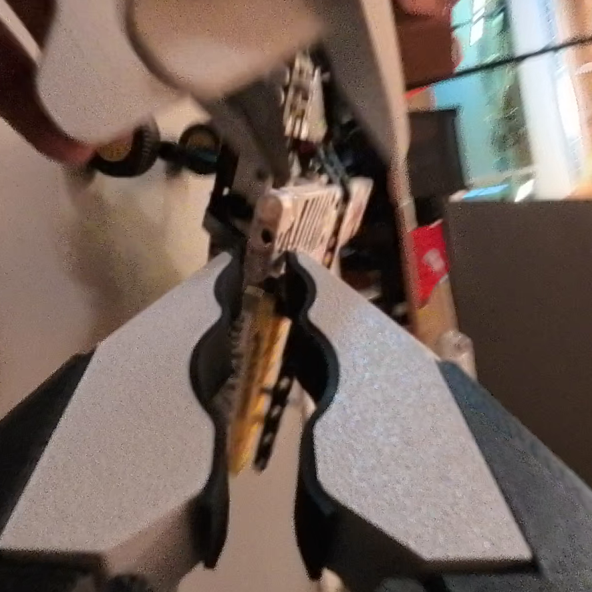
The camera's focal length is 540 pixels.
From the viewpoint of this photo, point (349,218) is 7.4in away.
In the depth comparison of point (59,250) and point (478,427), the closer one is point (478,427).
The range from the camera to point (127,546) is 2.5in.
